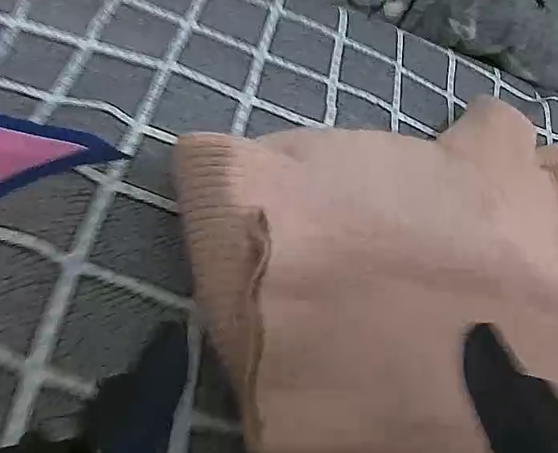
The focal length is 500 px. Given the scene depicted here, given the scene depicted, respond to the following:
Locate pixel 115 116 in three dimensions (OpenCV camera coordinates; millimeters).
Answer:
(-70, -46, 198)

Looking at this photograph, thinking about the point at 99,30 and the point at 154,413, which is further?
the point at 99,30

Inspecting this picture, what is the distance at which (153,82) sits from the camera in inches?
8.49

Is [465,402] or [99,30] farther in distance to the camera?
[99,30]

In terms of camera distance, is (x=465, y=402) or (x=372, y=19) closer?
(x=465, y=402)

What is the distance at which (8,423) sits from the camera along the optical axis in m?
0.105

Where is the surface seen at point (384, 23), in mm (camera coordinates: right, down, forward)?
(70, -137, 307)

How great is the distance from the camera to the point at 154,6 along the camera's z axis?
0.239 m

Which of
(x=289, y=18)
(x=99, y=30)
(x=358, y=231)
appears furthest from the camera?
(x=289, y=18)

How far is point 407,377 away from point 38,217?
0.125 metres

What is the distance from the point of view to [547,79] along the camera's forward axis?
1.094ft

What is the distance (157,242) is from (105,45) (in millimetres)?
114

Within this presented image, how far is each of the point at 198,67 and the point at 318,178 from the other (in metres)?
0.096

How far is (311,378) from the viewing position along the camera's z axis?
11.8 centimetres

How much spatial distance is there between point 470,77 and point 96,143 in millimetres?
254

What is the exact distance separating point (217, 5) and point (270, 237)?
0.576 feet

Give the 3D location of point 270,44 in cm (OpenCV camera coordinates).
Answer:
(-0.6, -9.8, 25.5)

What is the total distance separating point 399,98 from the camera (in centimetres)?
27.7

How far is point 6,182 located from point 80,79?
0.228ft

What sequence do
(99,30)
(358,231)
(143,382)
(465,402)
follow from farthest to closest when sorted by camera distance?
1. (99,30)
2. (358,231)
3. (465,402)
4. (143,382)

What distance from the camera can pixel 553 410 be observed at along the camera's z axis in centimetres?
7.5

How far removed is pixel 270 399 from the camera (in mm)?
112

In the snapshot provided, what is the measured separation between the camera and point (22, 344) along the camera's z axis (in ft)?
0.399
